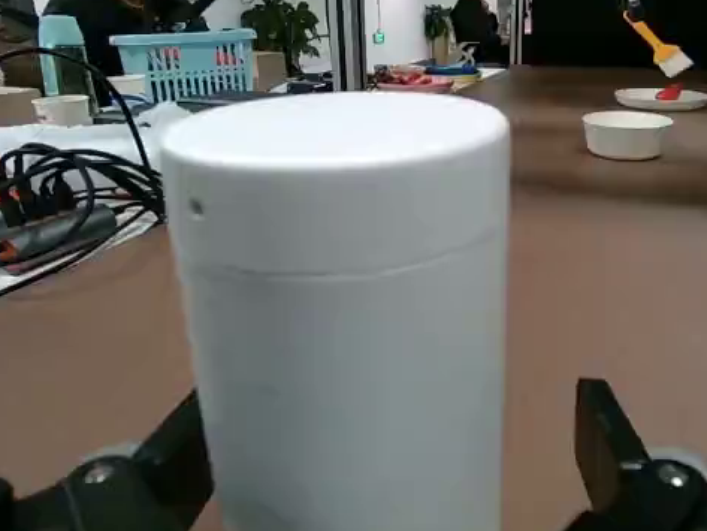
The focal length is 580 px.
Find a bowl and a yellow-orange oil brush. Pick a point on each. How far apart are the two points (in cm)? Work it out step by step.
Bowl: pixel (615, 133), depth ≈ 74.8 cm
Yellow-orange oil brush: pixel (671, 59), depth ≈ 81.0 cm
Gap in the image plane ≈ 15.0 cm
Depth gap = 81.0 − 74.8 = 6.2 cm
Straight-line distance = √(gap in the image plane² + depth gap²) = √(15.0² + 6.2²) = 16.2 cm
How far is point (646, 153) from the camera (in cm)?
75.0
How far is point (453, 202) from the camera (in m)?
0.08
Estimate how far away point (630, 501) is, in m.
0.09
